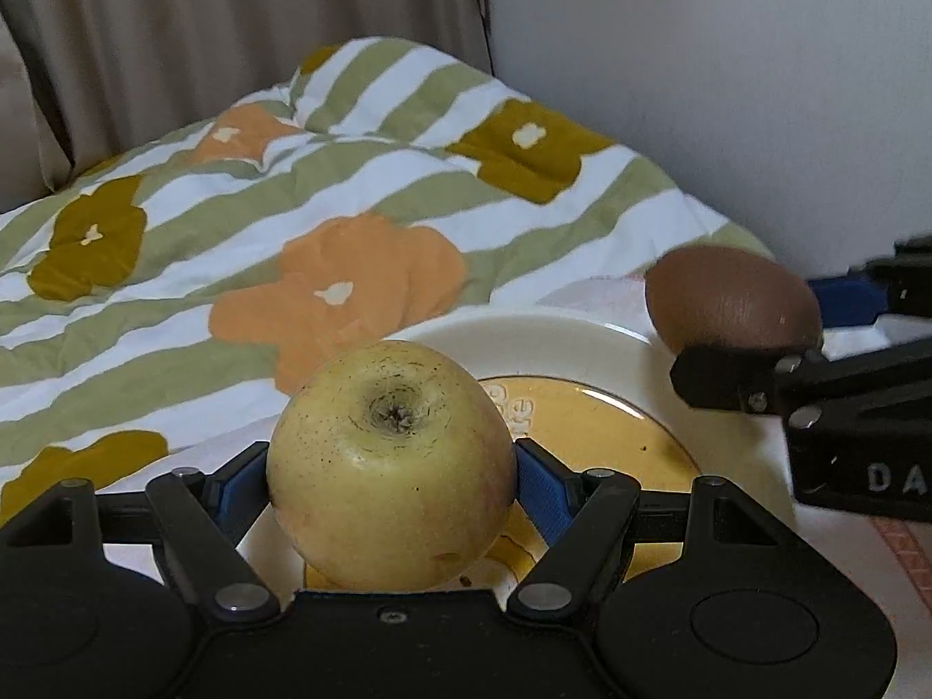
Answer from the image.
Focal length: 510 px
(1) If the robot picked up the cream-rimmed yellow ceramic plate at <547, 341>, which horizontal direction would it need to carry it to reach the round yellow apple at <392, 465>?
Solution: Left.
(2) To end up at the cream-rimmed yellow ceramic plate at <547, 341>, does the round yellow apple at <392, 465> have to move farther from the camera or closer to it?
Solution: Farther.
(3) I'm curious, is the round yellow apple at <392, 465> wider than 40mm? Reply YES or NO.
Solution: YES.
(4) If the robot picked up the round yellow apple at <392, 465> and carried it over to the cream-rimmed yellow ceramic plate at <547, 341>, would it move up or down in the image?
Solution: Up.
